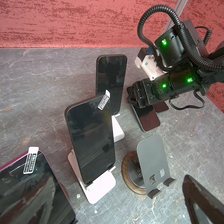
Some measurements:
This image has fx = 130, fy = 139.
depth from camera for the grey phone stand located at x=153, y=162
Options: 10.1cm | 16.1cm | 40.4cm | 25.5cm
25.5cm
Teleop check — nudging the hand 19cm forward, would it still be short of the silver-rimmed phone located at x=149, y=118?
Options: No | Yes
Yes
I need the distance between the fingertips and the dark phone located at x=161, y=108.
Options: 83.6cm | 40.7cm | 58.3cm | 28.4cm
40.7cm
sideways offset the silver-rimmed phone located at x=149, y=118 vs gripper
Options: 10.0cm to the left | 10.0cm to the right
10.0cm to the right
